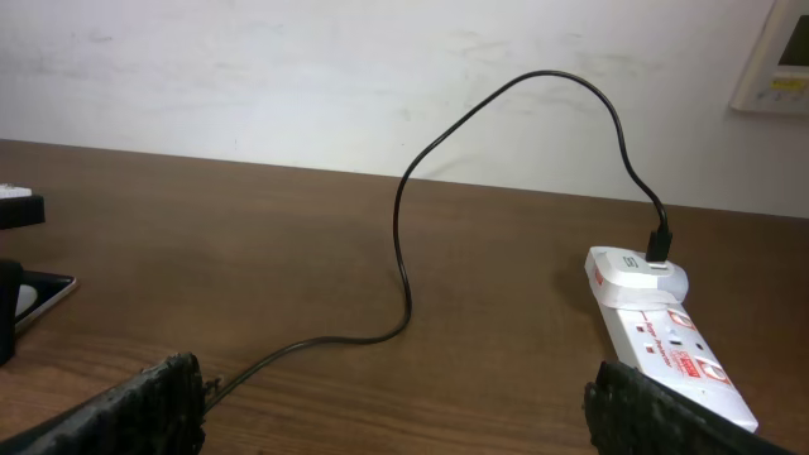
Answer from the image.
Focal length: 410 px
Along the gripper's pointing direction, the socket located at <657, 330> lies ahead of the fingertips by 7 in.
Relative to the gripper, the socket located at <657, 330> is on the right.
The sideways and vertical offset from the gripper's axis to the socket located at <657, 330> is 8 in right and 5 in down.
